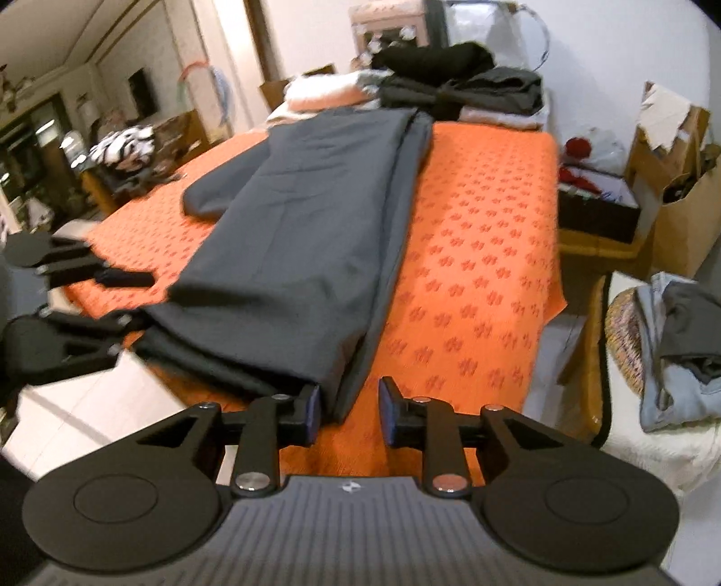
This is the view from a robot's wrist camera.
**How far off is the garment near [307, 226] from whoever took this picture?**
28.2 centimeters.

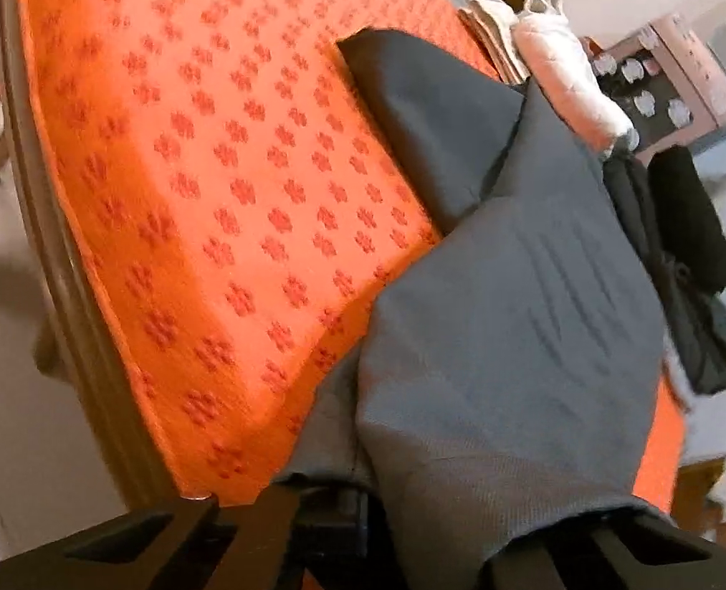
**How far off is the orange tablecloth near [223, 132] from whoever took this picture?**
20.6 centimeters.

